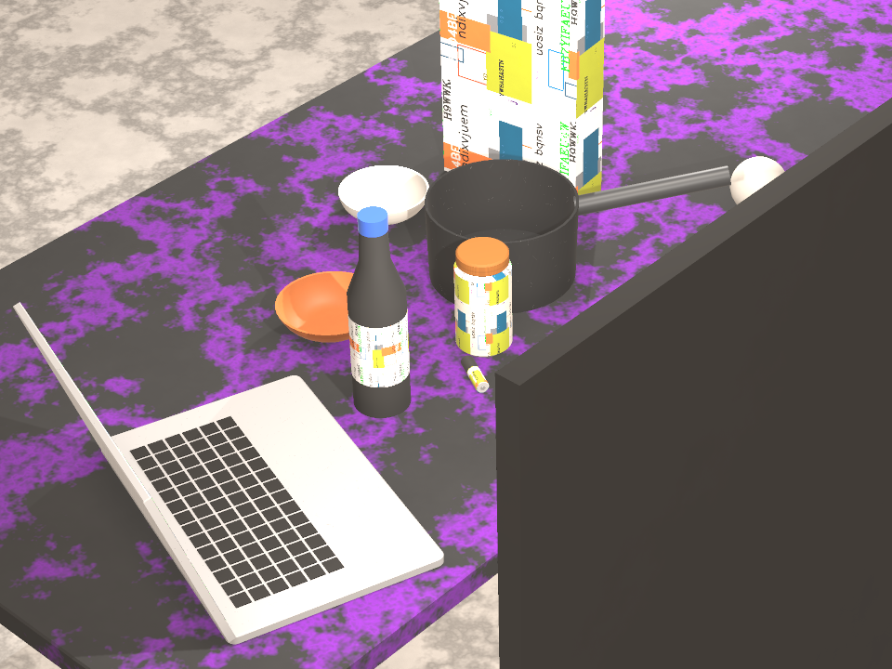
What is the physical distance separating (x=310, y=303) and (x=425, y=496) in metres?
0.345

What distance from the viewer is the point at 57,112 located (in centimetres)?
416.6

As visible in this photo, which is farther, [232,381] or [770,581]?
[232,381]

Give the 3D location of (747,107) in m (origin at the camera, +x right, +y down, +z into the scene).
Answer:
(0.377, -0.284, 2.755)

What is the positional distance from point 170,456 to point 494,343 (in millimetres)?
369

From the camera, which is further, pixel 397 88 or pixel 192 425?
pixel 397 88

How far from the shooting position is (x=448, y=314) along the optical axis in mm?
2415

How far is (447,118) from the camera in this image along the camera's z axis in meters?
2.605

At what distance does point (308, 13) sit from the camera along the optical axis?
445.9 cm

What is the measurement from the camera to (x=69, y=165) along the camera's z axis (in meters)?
4.012

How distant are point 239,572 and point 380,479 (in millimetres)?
185

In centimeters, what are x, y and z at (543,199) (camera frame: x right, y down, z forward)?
(11.0, -15.3, 250.0)

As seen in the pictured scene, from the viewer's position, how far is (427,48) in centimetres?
289.6

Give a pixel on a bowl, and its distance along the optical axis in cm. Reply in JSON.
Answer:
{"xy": [316, 307], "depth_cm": 242.4}

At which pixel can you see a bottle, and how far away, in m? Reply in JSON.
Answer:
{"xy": [378, 323], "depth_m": 2.200}

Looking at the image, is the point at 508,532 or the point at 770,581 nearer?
the point at 508,532

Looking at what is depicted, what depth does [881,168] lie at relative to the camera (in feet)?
5.206

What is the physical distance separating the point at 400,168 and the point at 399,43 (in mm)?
1790

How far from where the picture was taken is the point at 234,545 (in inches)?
82.64
